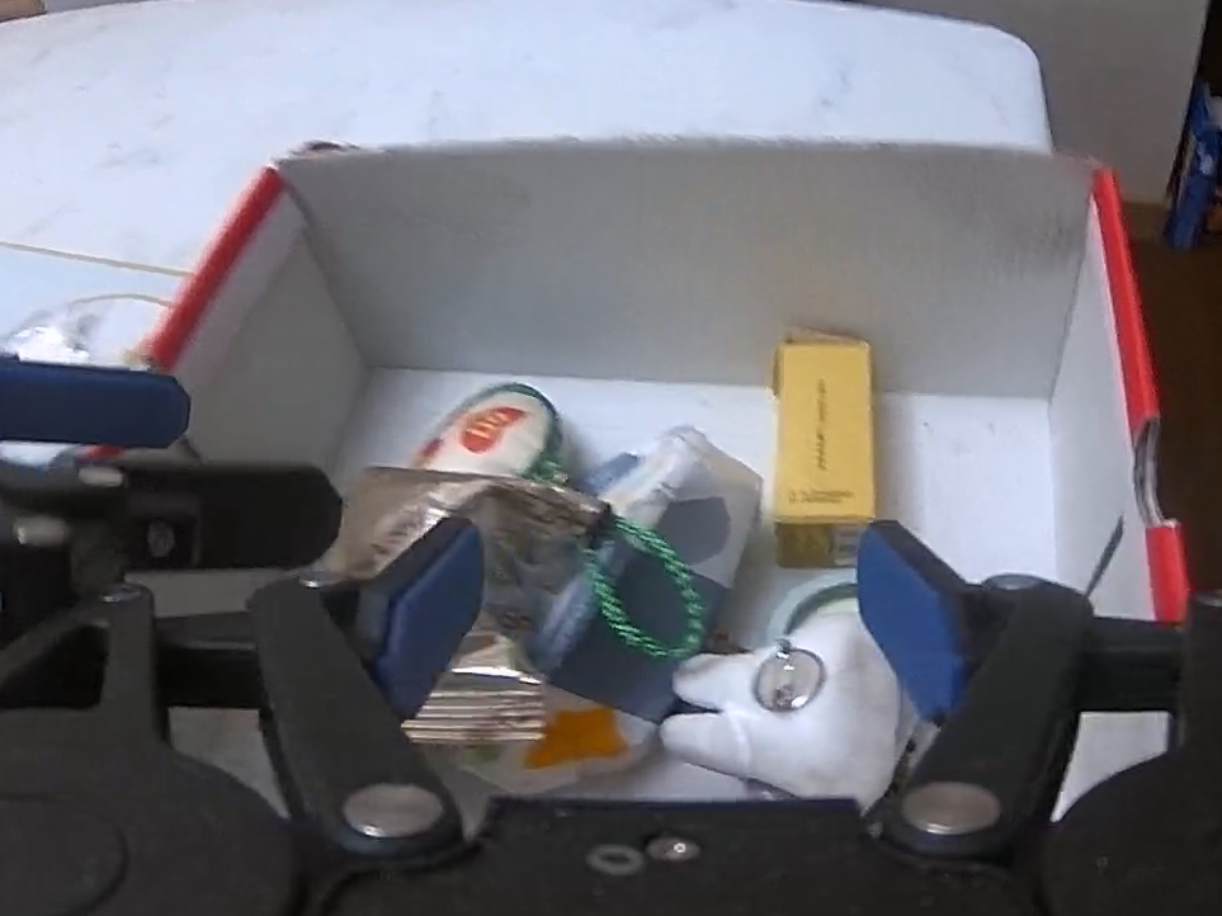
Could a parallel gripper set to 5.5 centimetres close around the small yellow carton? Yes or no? Yes
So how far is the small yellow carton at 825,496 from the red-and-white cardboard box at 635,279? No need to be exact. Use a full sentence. distance from the small yellow carton at 825,496 to the red-and-white cardboard box at 635,279 is roughly 10 centimetres
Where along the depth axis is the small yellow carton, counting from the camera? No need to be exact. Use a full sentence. The range from the camera to the small yellow carton is 28 centimetres.
